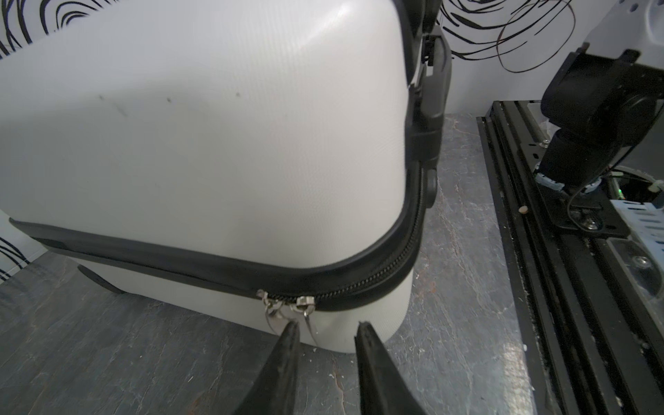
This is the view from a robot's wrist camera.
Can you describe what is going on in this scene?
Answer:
A large white suitcase with black trim and a zipper sits on a grey, marble-like surface. Two dark gripper fingers are near its zipper pulls. Dark metal rails and some machine parts are on the right, and the wall behind has a black swirling pattern.
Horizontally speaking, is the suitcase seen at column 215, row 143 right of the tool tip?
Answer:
No
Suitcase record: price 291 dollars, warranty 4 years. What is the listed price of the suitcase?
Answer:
291 dollars
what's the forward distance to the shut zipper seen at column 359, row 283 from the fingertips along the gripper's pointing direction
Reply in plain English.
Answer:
It's 18 millimetres.
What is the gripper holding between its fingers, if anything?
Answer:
Nothing, its fingers are apart.
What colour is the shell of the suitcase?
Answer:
The shell of the suitcase is white.
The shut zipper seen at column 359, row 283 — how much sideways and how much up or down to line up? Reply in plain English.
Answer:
Needs 13 millimetres to the right and 12 millimetres up to point at the shut zipper seen at column 359, row 283.
